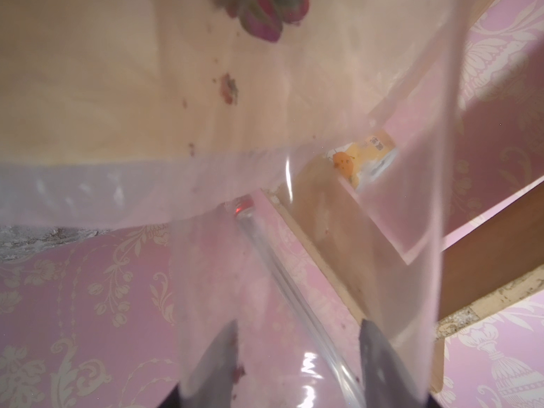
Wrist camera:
pixel 488,323 camera depth: 0.37 meters.
pixel 532,372 distance from pixel 488,323: 0.09 meters.
depth to pixel 518,39: 0.28 meters.
pixel 473,166-pixel 169,384 closer to camera: Pixel 473,166.
more distant of pixel 62,64 / pixel 532,372: Pixel 532,372.
pixel 502,400 depth value: 0.38 meters.
pixel 518,39 → pixel 169,384 length: 0.76 meters.
